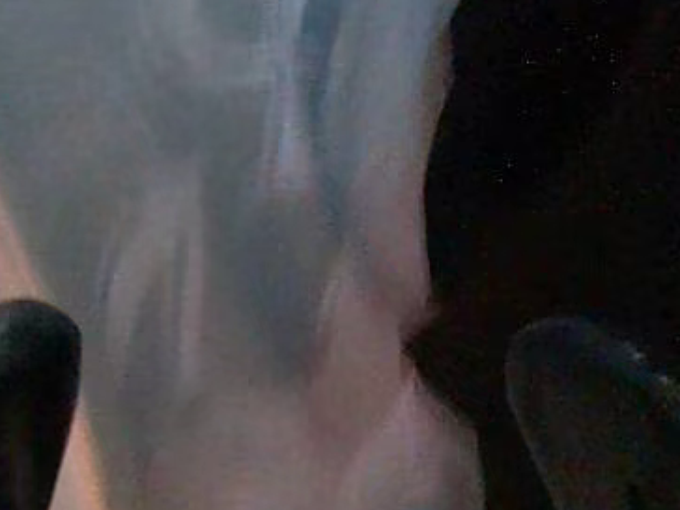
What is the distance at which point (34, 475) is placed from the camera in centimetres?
7.8

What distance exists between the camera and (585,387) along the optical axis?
0.281 ft

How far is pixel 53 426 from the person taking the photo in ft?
0.275

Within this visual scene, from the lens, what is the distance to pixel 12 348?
0.253 ft

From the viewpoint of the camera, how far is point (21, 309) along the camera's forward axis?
0.281ft

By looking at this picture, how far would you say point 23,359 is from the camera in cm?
7.8

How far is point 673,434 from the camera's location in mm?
71

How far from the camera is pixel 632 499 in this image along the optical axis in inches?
3.03

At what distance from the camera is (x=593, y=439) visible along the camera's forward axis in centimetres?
8.4
